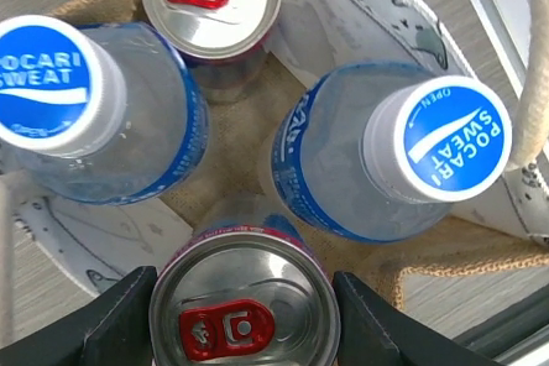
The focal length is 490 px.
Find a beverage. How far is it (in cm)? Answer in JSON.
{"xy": [99, 106], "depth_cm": 10.8}
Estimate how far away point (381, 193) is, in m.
0.137
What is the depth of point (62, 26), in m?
0.104
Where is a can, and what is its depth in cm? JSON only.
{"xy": [245, 314], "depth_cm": 12.6}
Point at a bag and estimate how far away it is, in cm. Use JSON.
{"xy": [517, 226], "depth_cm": 18.5}
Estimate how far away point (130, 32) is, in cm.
14.3
